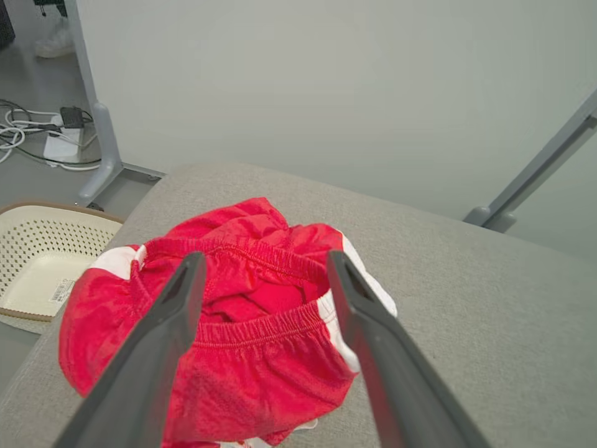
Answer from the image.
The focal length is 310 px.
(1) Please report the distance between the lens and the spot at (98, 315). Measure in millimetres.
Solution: It's about 204 millimetres away.
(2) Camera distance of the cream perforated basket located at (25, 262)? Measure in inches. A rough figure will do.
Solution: Somewhere near 23 inches.
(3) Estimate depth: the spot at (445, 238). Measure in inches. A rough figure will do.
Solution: 17 inches or so.
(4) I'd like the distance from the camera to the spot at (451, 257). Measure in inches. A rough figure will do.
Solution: 16 inches or so.
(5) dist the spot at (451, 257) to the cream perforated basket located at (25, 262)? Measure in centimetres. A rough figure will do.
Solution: Around 80 centimetres, point to point.
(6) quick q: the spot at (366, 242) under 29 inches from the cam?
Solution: yes
